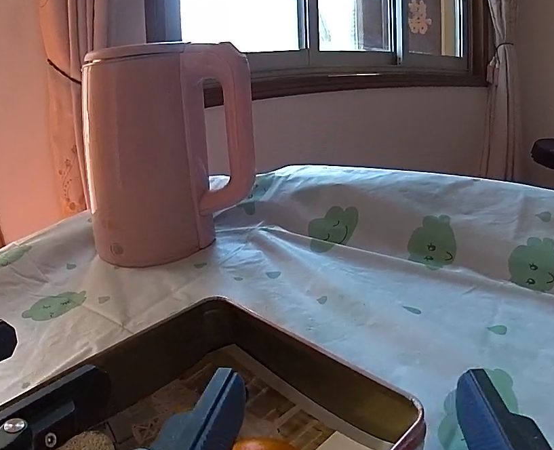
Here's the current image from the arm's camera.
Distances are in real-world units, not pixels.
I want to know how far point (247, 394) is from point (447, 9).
90.0 inches.
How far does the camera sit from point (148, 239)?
15.6 inches.
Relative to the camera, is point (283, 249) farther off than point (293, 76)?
No.
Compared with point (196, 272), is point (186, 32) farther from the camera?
Yes.
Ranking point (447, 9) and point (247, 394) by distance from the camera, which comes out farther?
Point (447, 9).
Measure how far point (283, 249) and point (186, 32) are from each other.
40.7 inches.
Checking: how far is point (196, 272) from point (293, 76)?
43.5 inches.
